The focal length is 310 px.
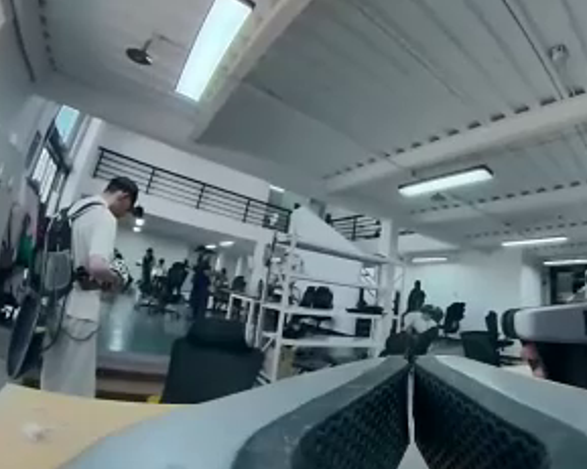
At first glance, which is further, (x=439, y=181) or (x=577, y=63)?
(x=439, y=181)

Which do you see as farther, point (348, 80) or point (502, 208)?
point (502, 208)

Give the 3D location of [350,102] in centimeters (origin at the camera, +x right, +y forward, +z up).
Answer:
(45.2, 254.6, 116.6)

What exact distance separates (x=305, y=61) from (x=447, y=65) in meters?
1.08

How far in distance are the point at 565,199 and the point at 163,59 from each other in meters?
4.78

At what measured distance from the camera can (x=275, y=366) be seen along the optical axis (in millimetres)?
3621

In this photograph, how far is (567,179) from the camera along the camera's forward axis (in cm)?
269.2

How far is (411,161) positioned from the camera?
3.06 meters

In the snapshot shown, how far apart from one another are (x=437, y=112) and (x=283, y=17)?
1.52 metres

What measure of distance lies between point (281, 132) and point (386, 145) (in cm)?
118.4

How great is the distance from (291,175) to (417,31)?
9.438 feet

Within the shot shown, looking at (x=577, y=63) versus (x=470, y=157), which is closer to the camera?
(x=577, y=63)

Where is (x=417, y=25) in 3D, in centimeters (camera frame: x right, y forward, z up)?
(68.5, 154.7, 131.3)

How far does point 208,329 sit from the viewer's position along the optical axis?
5.764 ft

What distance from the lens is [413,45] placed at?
1.72 m

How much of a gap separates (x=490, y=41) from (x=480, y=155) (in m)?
1.61

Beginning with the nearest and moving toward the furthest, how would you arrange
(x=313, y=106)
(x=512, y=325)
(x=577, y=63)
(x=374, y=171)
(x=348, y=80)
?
(x=512, y=325) < (x=577, y=63) < (x=348, y=80) < (x=313, y=106) < (x=374, y=171)

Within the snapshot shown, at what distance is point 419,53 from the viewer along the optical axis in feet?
5.79

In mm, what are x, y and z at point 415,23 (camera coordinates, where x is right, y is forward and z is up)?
(667, 1538, 1318)

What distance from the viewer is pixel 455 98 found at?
81.74 inches

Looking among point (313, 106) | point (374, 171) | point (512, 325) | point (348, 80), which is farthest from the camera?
point (374, 171)

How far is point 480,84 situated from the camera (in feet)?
6.00

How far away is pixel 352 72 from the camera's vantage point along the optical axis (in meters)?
2.16
